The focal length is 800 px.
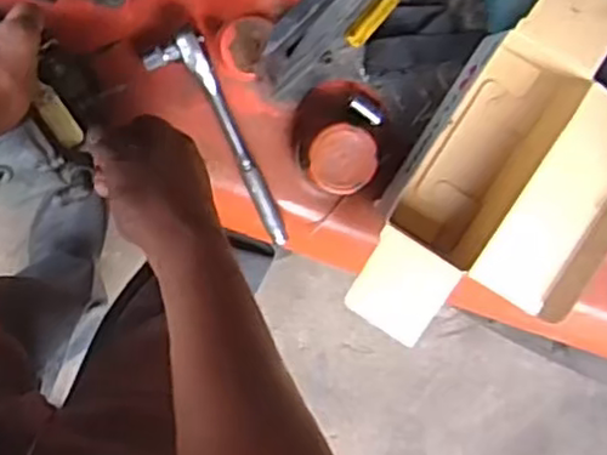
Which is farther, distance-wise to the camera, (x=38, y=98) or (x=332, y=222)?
(x=332, y=222)

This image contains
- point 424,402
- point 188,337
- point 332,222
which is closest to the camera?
point 188,337

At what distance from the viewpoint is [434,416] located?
148.0 cm

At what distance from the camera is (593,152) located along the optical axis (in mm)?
651

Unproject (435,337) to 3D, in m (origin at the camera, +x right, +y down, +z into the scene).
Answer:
(0.221, 0.182, 1.442)

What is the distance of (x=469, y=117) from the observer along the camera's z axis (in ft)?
2.217

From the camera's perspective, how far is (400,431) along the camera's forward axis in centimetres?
146.3

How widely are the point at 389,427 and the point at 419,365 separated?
11.8 cm

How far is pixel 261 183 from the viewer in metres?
0.655

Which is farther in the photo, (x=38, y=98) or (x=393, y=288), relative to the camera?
(x=393, y=288)

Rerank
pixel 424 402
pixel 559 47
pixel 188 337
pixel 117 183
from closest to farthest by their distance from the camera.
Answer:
1. pixel 188 337
2. pixel 117 183
3. pixel 559 47
4. pixel 424 402

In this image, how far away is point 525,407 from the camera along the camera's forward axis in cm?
152.3

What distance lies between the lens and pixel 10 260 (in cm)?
126.7

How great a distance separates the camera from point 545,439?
5.108 feet

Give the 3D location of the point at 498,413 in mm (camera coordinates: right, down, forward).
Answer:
(339, 320, 1515)

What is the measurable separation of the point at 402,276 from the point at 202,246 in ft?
0.666

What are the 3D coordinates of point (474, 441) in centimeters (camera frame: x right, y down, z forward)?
(29.5, 36.8, 151.3)

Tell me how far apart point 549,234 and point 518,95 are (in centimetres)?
11.6

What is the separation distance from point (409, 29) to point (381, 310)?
0.227 m

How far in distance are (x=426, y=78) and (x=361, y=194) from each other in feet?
0.369

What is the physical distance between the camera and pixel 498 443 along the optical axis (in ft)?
5.014

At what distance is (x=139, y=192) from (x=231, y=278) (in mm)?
90

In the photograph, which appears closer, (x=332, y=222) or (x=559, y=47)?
(x=559, y=47)
